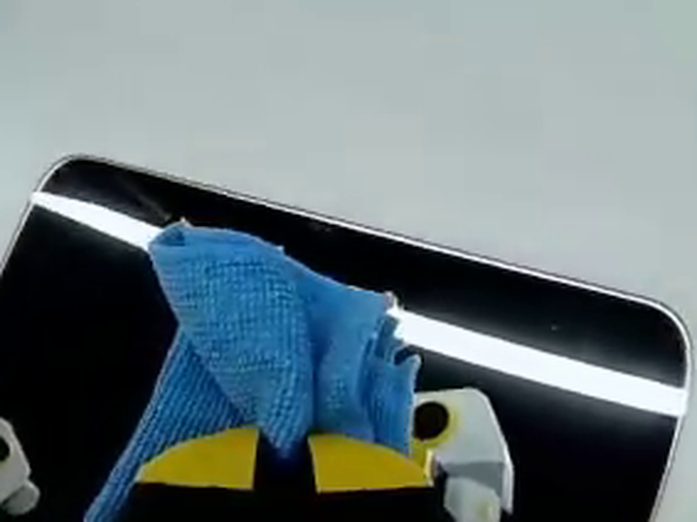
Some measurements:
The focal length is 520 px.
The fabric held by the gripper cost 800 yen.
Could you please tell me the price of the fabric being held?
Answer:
800 yen
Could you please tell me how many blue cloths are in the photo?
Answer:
Just one
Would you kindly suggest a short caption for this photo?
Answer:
Gripper wiping a glossy surface
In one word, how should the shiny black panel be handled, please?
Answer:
Gently
What's the camera's distance to the point at column 213, row 461? Answer in millimeters. Roughly is fine.
Answer:
93
Given the point at column 414, row 210 and the blue cloth at column 264, row 333, return the one closer to the camera.
Answer:
blue cloth at column 264, row 333
